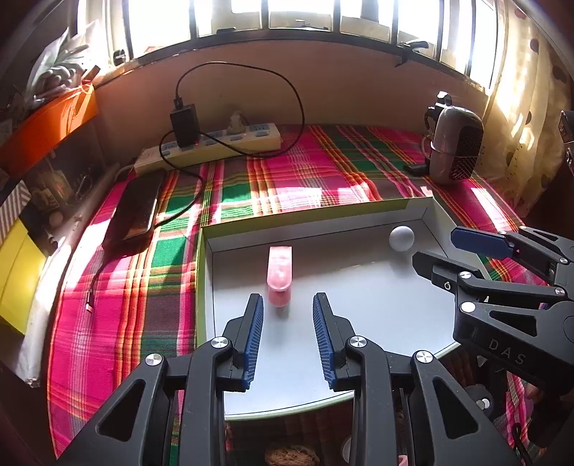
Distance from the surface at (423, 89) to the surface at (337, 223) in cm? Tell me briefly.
The distance is about 48 centimeters.
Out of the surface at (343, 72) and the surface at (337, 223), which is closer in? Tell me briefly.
Pretty sure it's the surface at (337, 223).
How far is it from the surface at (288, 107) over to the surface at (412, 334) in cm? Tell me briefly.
Roughly 45 centimeters in a straight line.
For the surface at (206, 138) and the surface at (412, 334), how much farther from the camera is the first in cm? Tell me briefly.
18 centimeters behind.
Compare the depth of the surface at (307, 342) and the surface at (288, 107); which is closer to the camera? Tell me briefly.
The surface at (307, 342), it seems.
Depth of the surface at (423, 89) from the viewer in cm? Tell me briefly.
Its depth is about 36 centimeters.
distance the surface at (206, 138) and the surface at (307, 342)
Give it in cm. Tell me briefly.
approx 35 centimeters
